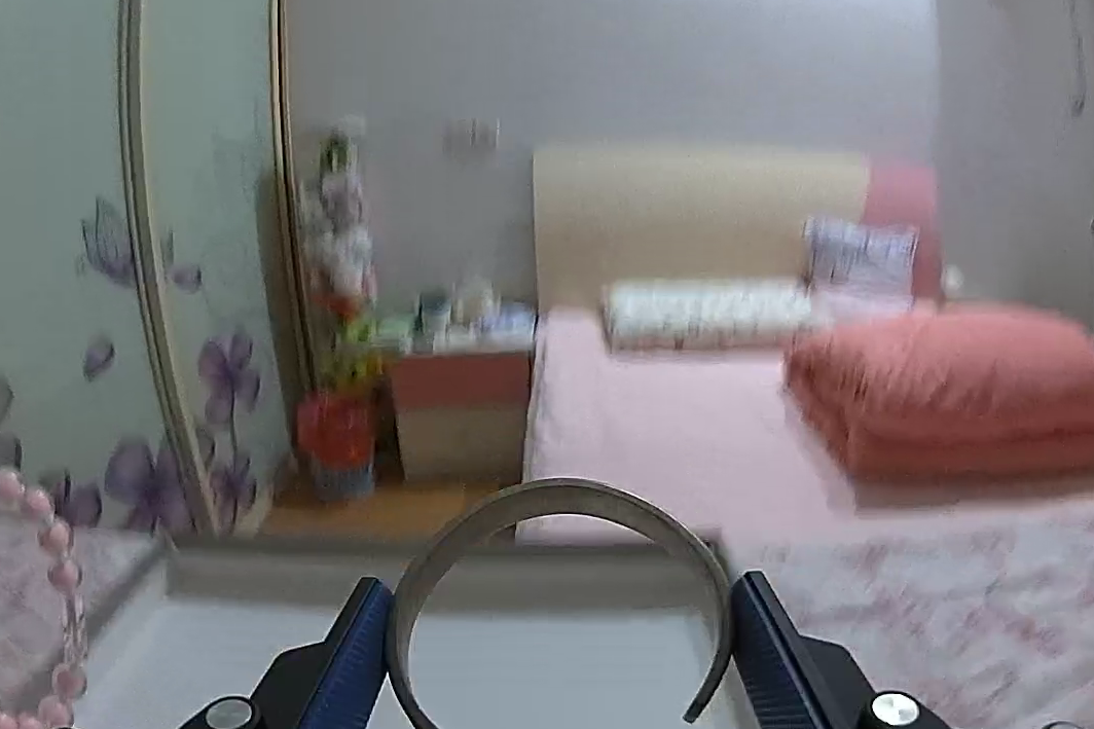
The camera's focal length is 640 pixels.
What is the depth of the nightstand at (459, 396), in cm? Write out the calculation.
Physical span: about 42.4 cm
Endpoints: (458, 478), (460, 347)
Span in pixels = sqrt((460 - 458)^2 + (478 - 347)^2) = 131 px
Depth = focal length * physical span / span in pixels = 640 * 42.4 / 131 = 207.1 cm
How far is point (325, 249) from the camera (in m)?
1.897
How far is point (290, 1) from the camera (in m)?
1.760
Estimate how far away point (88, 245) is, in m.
1.057
